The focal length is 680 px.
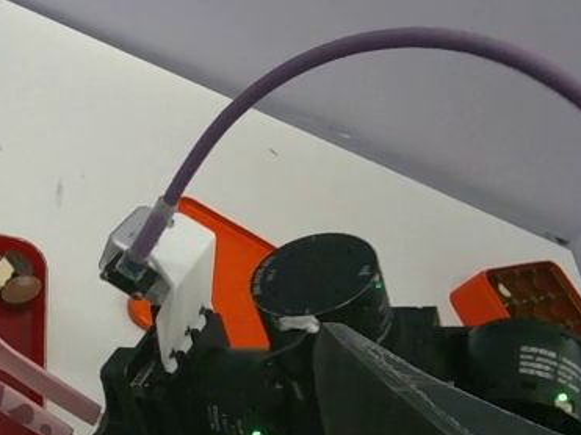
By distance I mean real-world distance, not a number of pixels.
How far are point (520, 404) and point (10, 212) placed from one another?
494 millimetres

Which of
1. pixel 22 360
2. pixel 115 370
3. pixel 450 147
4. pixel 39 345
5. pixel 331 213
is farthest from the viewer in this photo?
pixel 450 147

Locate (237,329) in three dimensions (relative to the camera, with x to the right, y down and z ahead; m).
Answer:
(-0.056, 0.114, 0.694)

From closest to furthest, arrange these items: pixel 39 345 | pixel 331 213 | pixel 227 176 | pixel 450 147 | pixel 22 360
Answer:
pixel 22 360 → pixel 39 345 → pixel 227 176 → pixel 331 213 → pixel 450 147

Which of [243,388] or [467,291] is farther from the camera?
[467,291]

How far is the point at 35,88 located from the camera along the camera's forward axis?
73.7 cm

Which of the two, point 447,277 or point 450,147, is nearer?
point 447,277

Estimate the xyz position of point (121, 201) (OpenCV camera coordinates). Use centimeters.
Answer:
(-18.1, -1.8, 71.1)

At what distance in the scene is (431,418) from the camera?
0.306ft

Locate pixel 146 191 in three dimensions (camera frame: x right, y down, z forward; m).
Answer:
(-0.160, -0.029, 0.739)

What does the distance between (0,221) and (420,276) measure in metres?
0.55

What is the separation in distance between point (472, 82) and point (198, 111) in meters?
0.37

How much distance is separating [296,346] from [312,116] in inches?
28.84

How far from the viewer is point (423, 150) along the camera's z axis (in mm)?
1065

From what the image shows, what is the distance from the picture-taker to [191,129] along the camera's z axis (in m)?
0.85

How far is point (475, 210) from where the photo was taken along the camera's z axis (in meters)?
1.11

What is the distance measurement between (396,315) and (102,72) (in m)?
0.62

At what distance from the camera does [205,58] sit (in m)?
0.90

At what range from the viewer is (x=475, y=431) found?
0.09 meters

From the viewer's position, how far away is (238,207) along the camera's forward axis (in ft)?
2.66

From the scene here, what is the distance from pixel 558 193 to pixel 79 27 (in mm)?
772

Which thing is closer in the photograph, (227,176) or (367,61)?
(227,176)

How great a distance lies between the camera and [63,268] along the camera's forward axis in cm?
61.7
